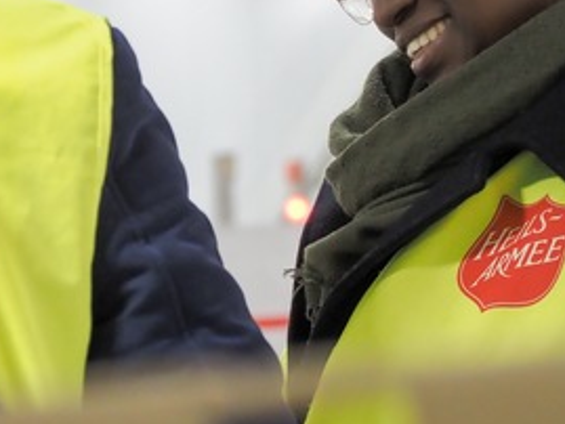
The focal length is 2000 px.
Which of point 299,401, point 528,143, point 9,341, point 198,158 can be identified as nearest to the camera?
point 299,401

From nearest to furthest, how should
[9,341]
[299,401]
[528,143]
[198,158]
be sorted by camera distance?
[299,401] → [9,341] → [528,143] → [198,158]

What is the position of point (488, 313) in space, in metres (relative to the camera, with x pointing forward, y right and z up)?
(2.23, 0.23, -0.11)

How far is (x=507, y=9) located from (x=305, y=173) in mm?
11333

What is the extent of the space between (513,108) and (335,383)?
2011mm

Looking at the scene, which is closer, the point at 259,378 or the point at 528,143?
the point at 259,378

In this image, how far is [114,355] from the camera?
193 cm

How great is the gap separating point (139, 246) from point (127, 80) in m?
0.16

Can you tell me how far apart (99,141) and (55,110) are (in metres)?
0.05

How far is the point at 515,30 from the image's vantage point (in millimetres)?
2503

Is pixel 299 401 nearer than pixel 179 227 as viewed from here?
Yes

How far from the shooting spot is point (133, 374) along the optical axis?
188cm

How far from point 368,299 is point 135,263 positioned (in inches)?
23.4

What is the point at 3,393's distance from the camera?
1.73m

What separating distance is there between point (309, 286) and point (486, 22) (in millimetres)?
410

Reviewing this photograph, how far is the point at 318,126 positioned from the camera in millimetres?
14505

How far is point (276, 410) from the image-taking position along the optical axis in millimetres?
395

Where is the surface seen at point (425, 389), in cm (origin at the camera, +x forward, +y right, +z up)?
(38, 3, -3)

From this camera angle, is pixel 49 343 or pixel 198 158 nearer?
pixel 49 343

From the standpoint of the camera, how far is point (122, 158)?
1891 mm

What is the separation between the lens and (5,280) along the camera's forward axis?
5.83 ft

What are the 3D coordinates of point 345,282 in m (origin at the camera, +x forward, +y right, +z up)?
(2.44, 0.08, -0.08)

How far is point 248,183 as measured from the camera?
1428 cm
